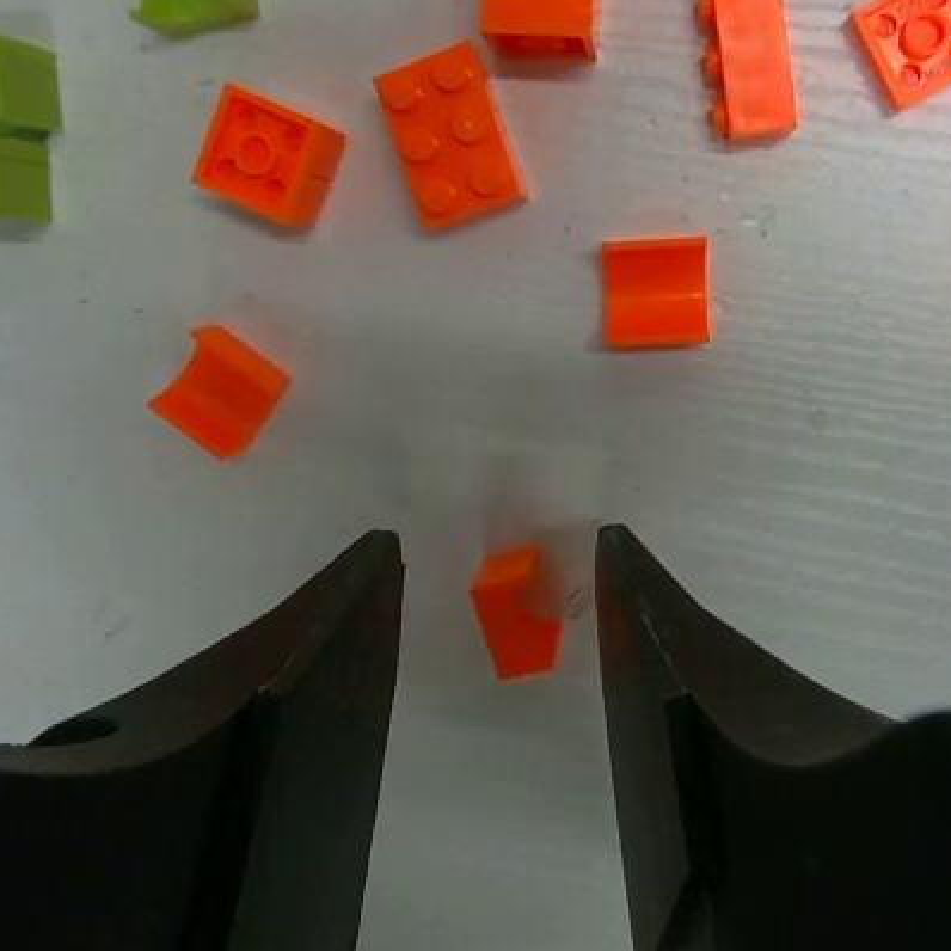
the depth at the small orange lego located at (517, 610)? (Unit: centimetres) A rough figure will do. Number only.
16
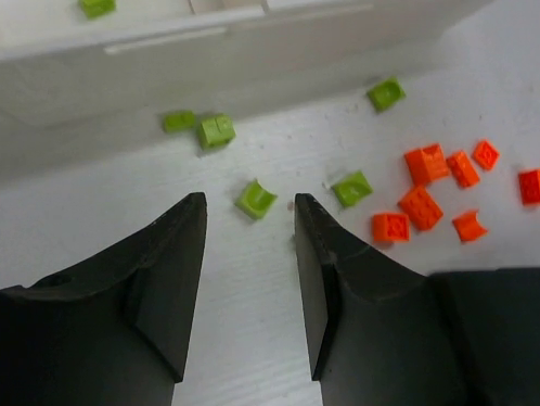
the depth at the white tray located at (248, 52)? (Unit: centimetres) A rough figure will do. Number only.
20
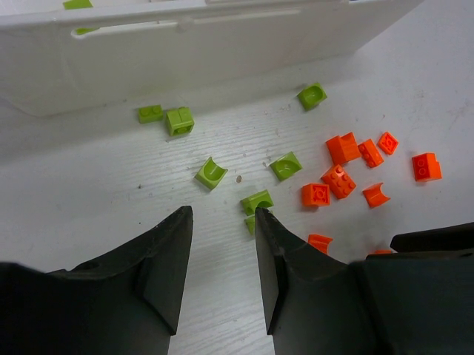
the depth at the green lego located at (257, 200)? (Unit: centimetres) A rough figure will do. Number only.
20
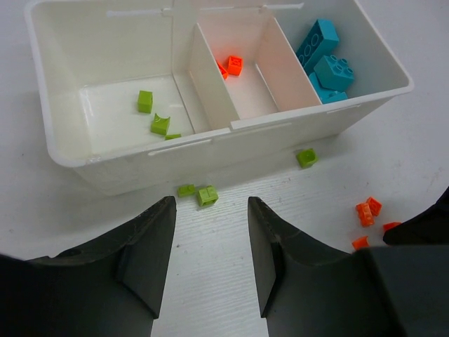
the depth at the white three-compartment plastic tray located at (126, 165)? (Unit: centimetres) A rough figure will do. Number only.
19
